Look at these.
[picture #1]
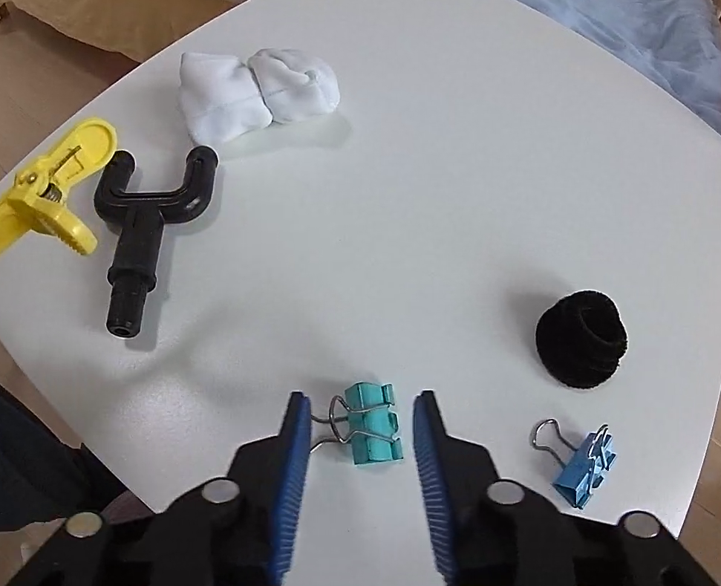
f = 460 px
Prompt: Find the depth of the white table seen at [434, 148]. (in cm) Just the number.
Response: 20.2

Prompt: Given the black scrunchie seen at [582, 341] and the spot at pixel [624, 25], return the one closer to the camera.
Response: black scrunchie seen at [582, 341]

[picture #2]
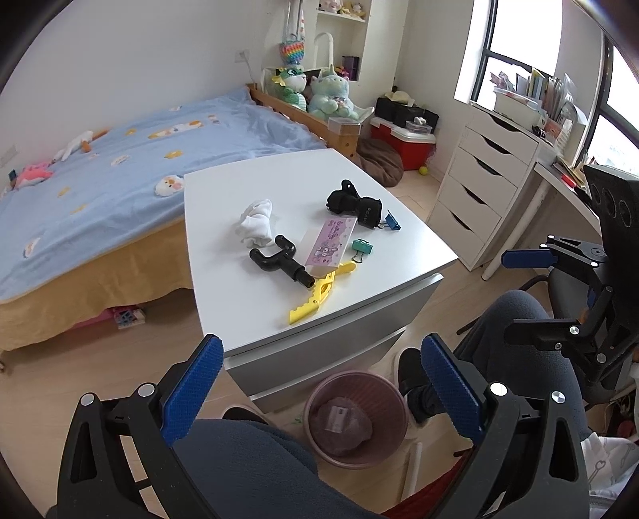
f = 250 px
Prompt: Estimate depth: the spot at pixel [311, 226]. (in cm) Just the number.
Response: 33.3

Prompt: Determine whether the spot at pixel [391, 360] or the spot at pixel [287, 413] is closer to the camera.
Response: spot at pixel [287, 413]

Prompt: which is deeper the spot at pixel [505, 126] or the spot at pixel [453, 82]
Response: spot at pixel [453, 82]

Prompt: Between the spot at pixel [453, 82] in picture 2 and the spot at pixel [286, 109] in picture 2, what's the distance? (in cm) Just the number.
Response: 125.0

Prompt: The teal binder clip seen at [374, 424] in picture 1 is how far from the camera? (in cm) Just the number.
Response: 13.8

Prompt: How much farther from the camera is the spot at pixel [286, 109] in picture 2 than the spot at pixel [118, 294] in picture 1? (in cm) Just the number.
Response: 66.1

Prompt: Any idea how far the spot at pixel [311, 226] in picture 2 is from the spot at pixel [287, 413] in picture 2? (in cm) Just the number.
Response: 50.9

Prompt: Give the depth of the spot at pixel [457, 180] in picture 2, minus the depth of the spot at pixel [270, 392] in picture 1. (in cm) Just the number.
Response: 77.2

